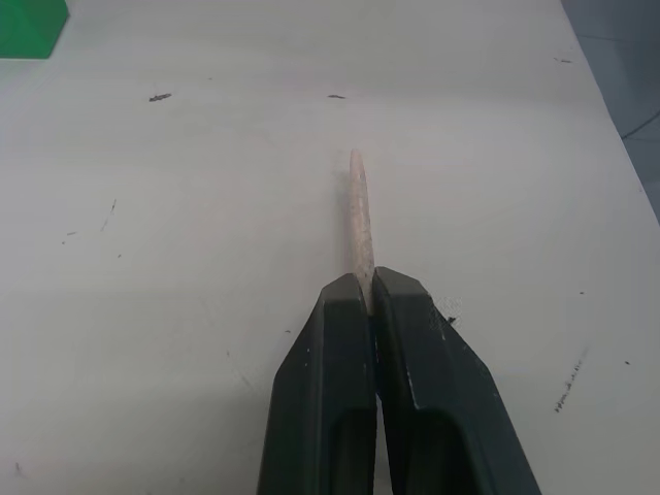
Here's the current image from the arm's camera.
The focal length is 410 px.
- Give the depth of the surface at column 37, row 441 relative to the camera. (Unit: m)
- 0.088 m.
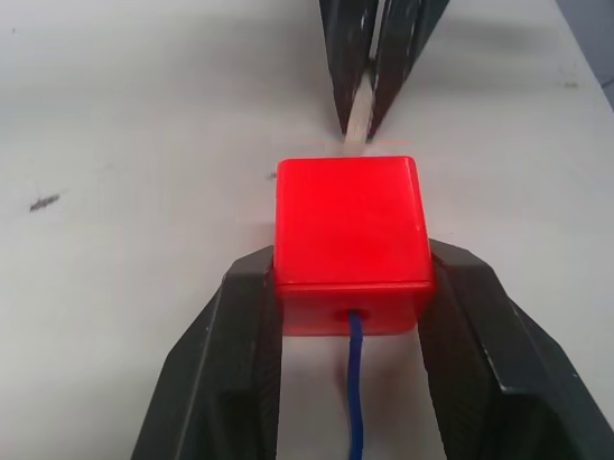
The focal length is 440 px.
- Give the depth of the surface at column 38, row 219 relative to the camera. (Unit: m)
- 0.114 m.
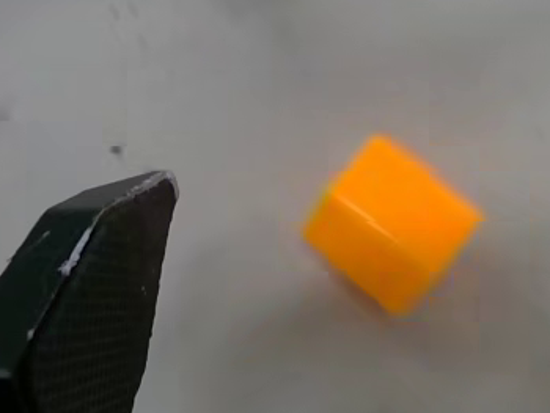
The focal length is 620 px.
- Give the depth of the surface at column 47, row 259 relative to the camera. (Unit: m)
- 0.069 m.
